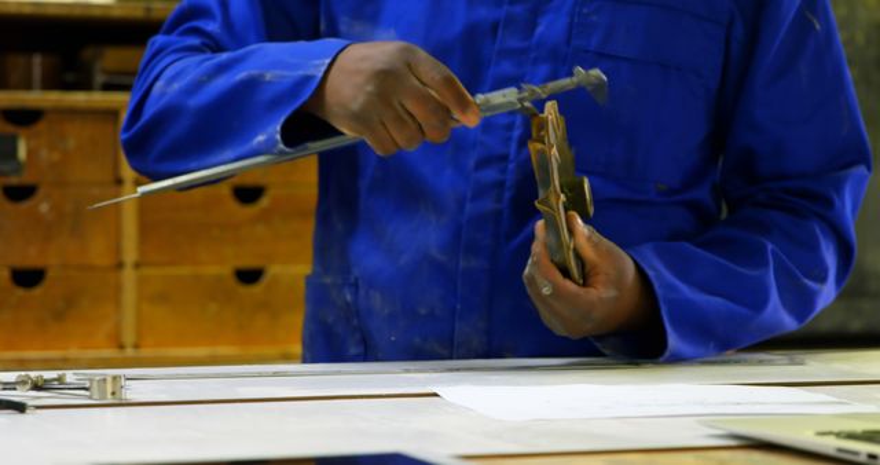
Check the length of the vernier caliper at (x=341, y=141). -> about 0.43 m
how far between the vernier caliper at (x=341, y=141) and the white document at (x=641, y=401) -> about 0.41 m
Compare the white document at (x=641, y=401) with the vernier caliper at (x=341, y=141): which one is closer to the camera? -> the white document
